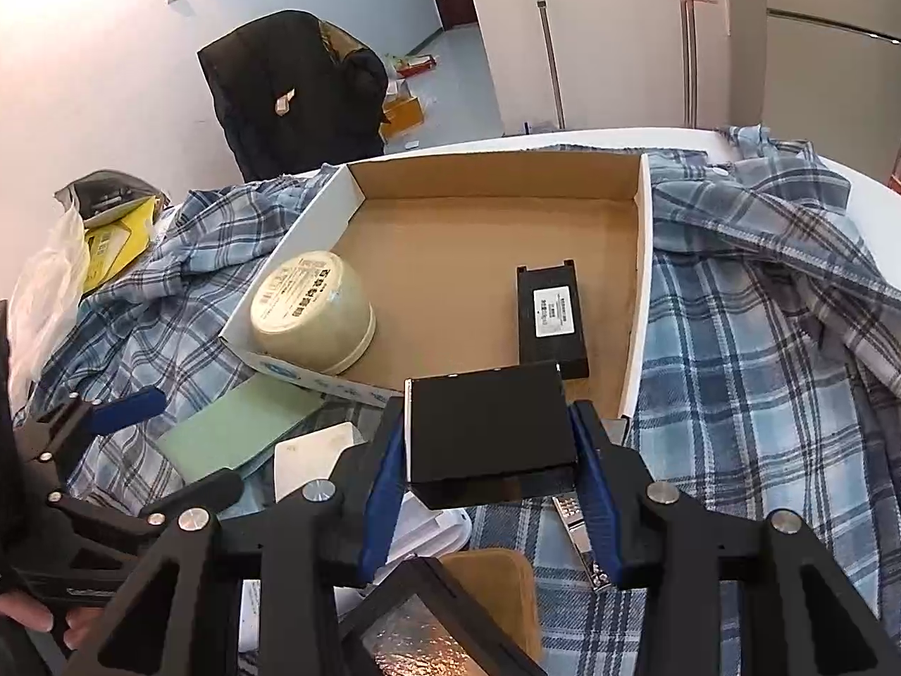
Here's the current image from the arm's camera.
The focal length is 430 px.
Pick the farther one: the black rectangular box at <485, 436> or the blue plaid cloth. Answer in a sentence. Out of the black rectangular box at <485, 436> and the blue plaid cloth, the one further from the camera is the blue plaid cloth.
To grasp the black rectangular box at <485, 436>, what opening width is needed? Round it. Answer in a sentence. Measured across, the black rectangular box at <485, 436> comes to 4 cm.
